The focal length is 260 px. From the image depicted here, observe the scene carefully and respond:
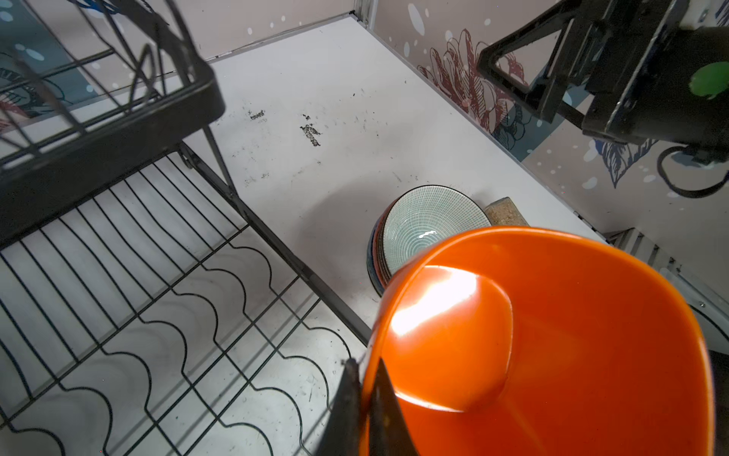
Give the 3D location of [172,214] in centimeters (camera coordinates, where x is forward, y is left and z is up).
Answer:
(30.8, 22.9, 0.8)

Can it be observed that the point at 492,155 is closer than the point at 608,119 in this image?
No

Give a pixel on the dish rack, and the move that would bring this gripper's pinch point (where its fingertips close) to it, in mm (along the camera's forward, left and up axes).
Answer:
(118, 130), offset (0, 90, 83)

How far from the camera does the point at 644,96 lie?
0.491 ft

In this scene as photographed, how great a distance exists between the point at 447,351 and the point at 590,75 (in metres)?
0.17

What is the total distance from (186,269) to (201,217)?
0.202ft

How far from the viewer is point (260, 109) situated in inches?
17.03

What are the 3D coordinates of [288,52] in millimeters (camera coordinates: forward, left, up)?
(506, 148, 314)

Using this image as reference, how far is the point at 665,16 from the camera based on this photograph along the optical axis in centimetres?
12.8

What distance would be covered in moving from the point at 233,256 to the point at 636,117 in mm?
364

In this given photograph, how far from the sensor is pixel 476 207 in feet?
0.82

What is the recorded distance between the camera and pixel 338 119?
456mm

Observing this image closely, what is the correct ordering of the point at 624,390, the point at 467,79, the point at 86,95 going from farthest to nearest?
the point at 467,79 > the point at 86,95 > the point at 624,390

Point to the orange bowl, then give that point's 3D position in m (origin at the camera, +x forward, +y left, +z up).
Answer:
(553, 335), at (0.130, -0.096, -0.054)

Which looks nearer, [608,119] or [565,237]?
[565,237]

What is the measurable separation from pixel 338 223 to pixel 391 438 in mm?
316

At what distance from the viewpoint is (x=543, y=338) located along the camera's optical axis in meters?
0.13

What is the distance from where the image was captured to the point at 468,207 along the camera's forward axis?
0.831 feet

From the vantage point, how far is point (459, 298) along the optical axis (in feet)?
0.46
